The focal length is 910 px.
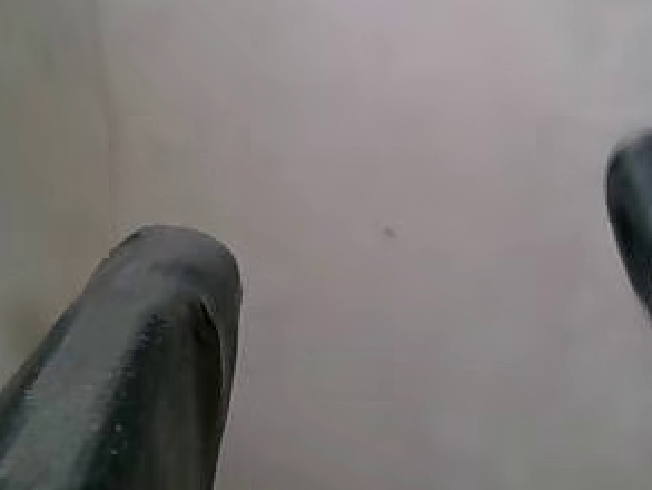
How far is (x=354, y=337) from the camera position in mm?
650

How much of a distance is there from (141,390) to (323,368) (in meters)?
0.596

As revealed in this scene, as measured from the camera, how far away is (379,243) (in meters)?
0.637

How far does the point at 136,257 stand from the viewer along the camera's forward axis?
0.293 ft

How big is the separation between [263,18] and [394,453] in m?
0.322

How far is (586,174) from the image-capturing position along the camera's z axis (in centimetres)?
59.4

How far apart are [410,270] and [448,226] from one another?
4.1 cm

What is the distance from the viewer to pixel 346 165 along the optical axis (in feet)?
2.082

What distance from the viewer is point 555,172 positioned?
60.0cm

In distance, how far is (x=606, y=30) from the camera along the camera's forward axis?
0.579 m

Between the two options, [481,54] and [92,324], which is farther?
[481,54]

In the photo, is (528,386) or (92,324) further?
(528,386)

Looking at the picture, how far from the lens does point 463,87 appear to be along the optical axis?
1.991 ft

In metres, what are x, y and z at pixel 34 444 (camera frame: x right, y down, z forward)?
(-0.019, 0.013, 0.062)

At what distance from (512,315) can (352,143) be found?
0.534ft

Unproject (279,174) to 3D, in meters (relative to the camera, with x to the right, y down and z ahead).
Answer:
(-0.032, -0.050, 0.648)

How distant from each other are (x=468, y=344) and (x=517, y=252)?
7.3 cm

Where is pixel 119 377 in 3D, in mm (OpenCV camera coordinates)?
(-15, 10, 68)

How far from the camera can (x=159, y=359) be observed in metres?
0.072

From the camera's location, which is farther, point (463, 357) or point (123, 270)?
point (463, 357)

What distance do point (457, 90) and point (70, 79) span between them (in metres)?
0.287
